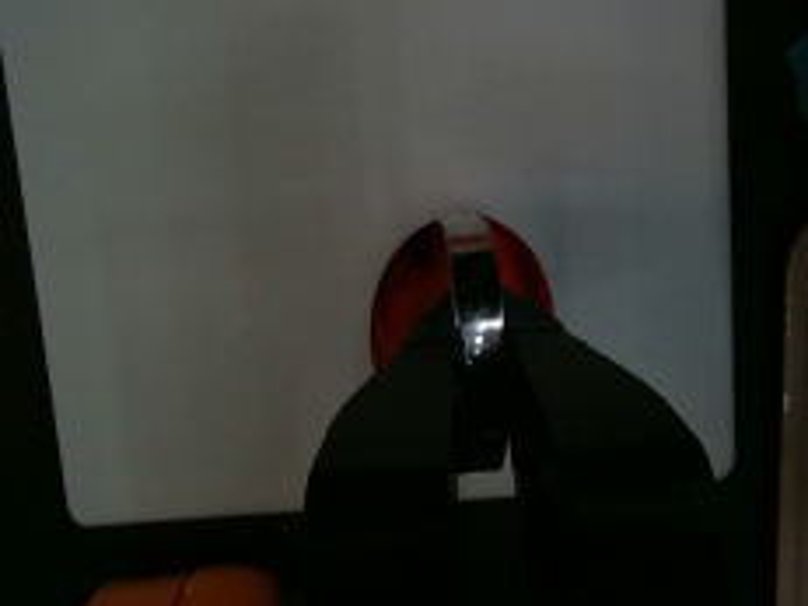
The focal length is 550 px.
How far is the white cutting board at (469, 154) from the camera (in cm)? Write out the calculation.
Physical size ~ 26.8 cm
Edges: (22, 165), (725, 148)
Apparent size = sqrt((725 - 22)**2 + (165 - 148)**2) = 703 px
Depth = focal length * physical size / apparent size = 550 * 26.8 / 703 = 21.0 cm
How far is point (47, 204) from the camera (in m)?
0.216
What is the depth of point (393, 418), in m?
0.085
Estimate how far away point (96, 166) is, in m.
0.213
